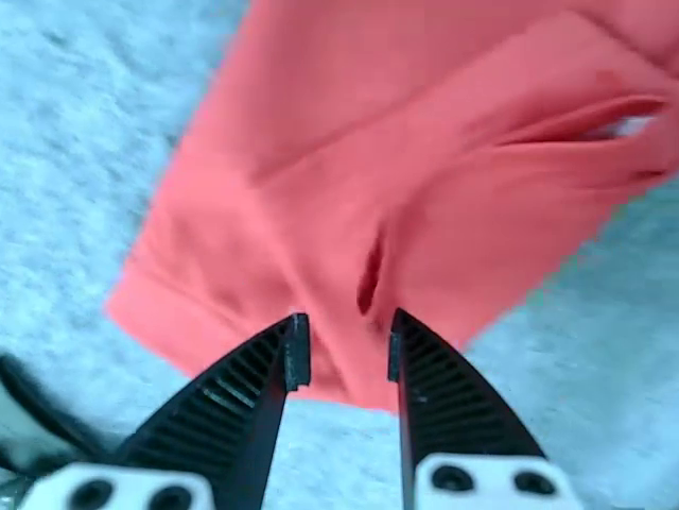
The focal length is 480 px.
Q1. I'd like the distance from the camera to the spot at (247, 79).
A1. 14.5 cm

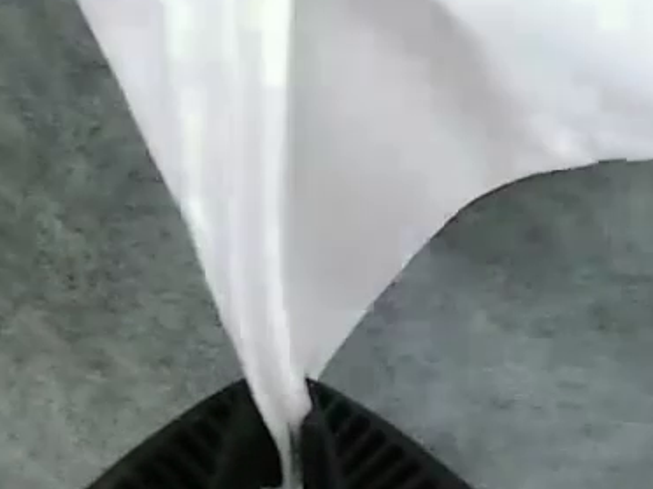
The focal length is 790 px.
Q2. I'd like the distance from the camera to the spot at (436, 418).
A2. 19.2 cm

